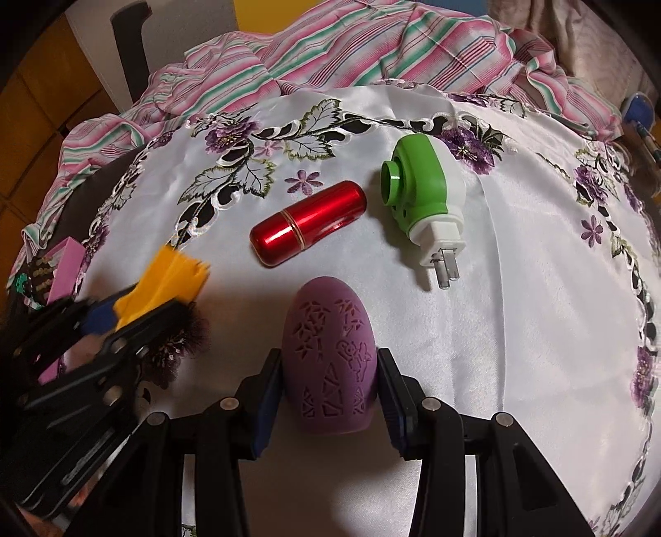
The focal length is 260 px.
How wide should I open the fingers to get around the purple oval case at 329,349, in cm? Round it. 4 cm
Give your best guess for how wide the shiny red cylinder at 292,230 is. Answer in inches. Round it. 1 in
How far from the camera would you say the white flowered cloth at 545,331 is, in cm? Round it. 11 cm
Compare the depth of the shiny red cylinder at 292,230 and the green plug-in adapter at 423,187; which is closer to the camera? The green plug-in adapter
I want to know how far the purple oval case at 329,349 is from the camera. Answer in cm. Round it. 10 cm
